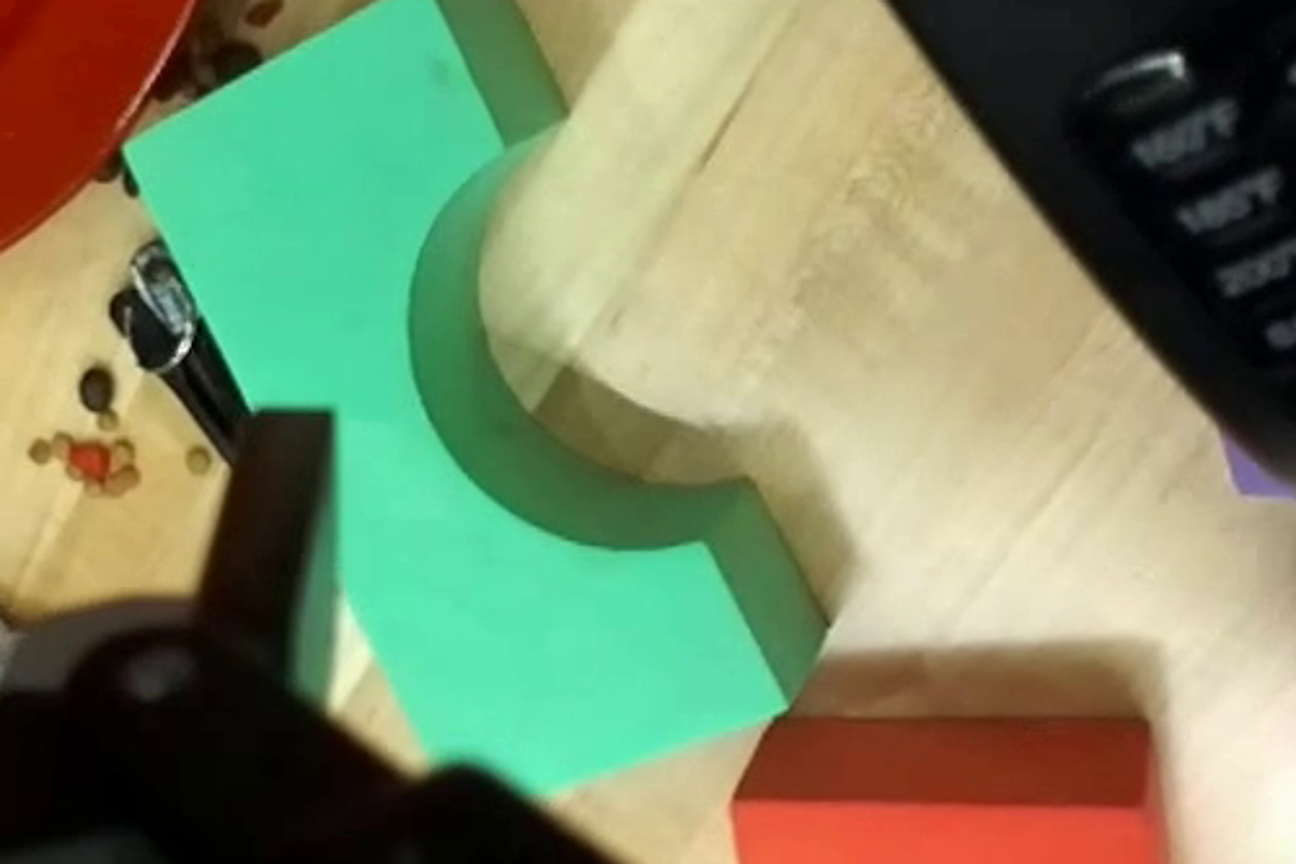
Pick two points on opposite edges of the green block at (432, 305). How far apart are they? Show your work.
Physical size ≈ 15.1 cm
Opposite edges: (303, 47), (656, 753)
Size in the image = √((656 − 303)² + (753 − 47)²) = 789 px
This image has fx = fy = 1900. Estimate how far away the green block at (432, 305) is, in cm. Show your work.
Depth = focal length × physical size / size in the image = 1900 × 15.1 / 789 = 36.4 cm
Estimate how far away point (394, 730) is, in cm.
43.1
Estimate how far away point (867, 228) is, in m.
0.367
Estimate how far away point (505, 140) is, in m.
0.351
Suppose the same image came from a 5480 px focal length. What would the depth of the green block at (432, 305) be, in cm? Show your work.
Depth = focal length × physical size / size in the image = 5480 × 15.1 / 789 = 104.9 cm
